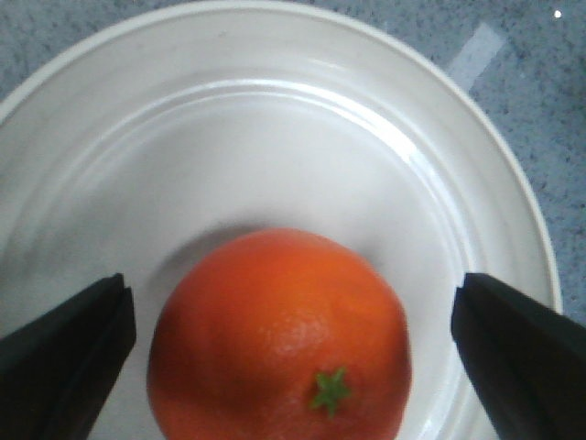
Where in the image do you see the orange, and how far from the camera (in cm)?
(279, 335), 9.7 cm

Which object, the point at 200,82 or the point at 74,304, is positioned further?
the point at 200,82

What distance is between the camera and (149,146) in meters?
0.153

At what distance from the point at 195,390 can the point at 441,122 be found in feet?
0.412

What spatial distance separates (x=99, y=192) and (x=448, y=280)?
0.429ft

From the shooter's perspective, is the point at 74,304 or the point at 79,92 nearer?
the point at 74,304

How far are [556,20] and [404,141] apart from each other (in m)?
0.119

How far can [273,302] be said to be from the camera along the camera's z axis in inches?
4.00

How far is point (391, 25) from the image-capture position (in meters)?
0.195

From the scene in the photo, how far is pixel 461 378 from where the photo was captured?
169 mm

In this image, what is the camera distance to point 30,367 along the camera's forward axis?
65 millimetres

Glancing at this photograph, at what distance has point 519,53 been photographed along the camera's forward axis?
0.694 ft

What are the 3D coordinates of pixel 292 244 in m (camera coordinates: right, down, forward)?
(0.000, 0.012, 0.117)

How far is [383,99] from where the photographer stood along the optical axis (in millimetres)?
168

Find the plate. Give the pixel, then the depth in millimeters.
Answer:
(275, 137), 165 millimeters

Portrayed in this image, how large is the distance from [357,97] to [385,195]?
0.039 m

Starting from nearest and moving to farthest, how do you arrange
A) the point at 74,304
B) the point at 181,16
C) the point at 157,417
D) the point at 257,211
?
1. the point at 74,304
2. the point at 157,417
3. the point at 181,16
4. the point at 257,211

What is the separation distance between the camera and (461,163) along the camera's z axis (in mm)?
172

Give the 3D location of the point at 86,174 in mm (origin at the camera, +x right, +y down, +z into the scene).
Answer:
(-67, -8, 146)
